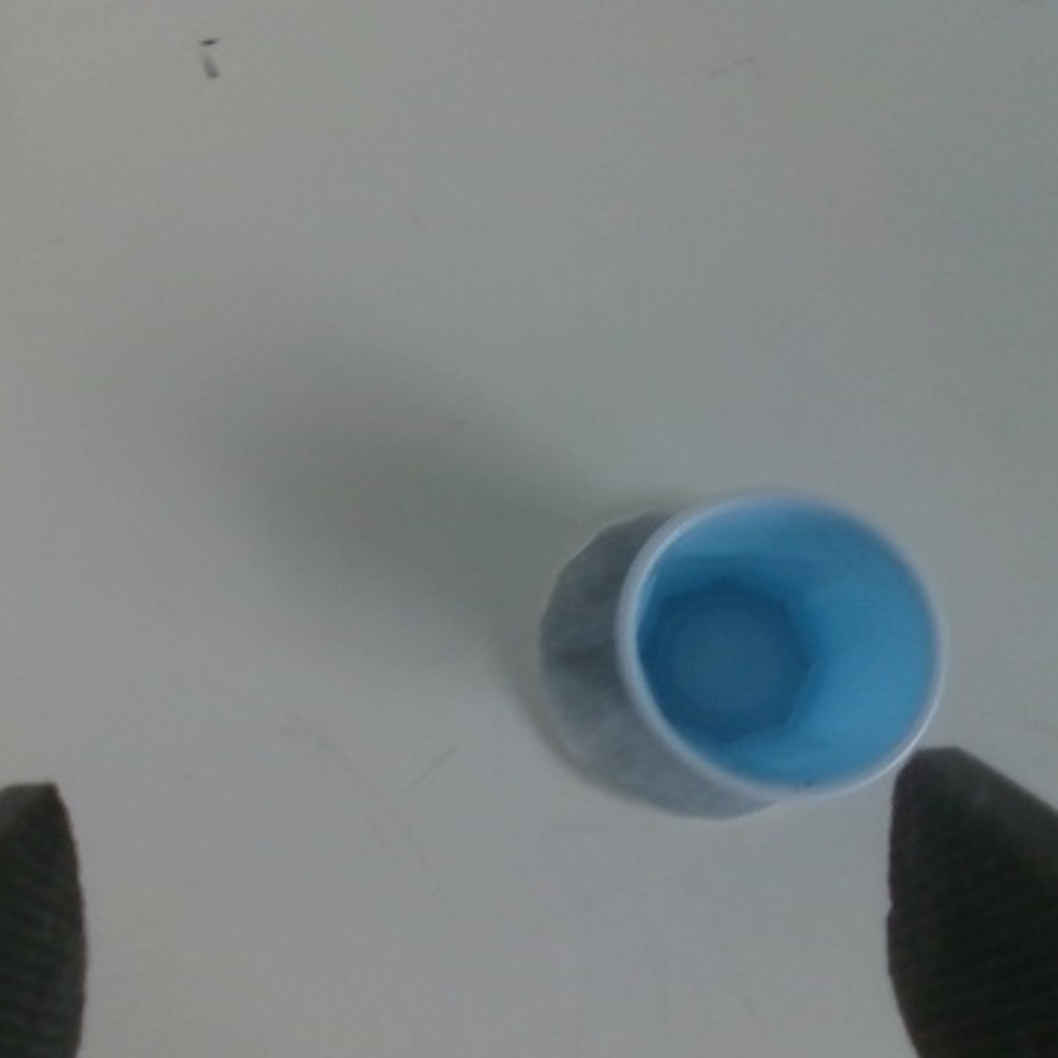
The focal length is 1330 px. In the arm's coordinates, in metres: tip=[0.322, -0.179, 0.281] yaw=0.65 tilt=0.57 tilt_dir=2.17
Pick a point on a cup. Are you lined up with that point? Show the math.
Cup: pixel (739, 630)
Where the gripper would land: (449, 832)
Gap right in the image ≈ 0.081 m
Gap up in the image ≈ 0.052 m
Image right, in the arm's axes = (cos(yaw), sin(yaw)) = (cos(0.65), sin(0.65)) = (0.796, 0.605)
Image up, in the arm's axes = (-sin(yaw), cos(yaw)) = (-0.605, 0.796)
Move = gap right · image right + gap up · image up = 0.081 · (0.796, 0.605) + 0.052 · (-0.605, 0.796) = (0.033, 0.090) m
Goal = tip + move = (0.322, -0.179) + (0.033, 0.090) = (0.355, -0.089) m
Distance to move = √(0.033² + 0.090²) = 0.096 m
Lined up (within 0.02 m)? 0.096 ≥ 0.02, so no
